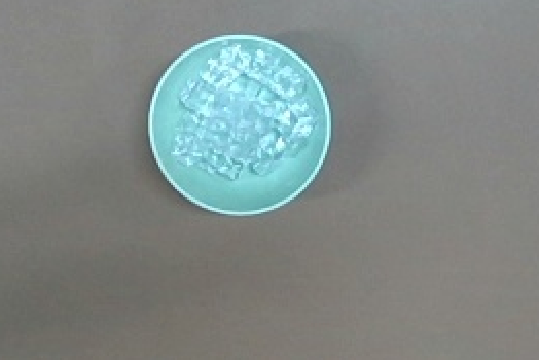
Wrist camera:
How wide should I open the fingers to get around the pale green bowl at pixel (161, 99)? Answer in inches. 5.4
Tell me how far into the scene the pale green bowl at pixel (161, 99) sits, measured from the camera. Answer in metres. 0.595
